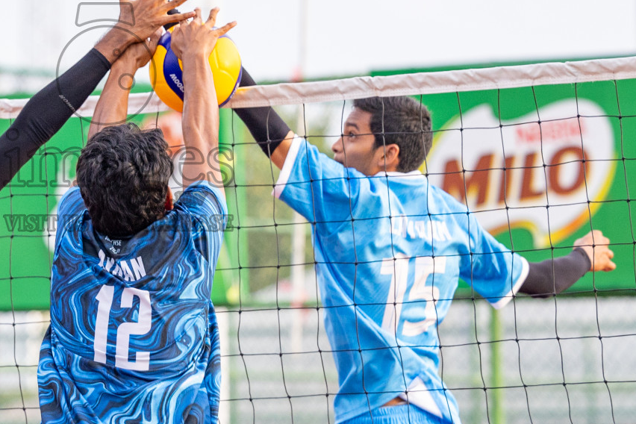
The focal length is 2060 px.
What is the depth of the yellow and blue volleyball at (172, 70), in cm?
752.7
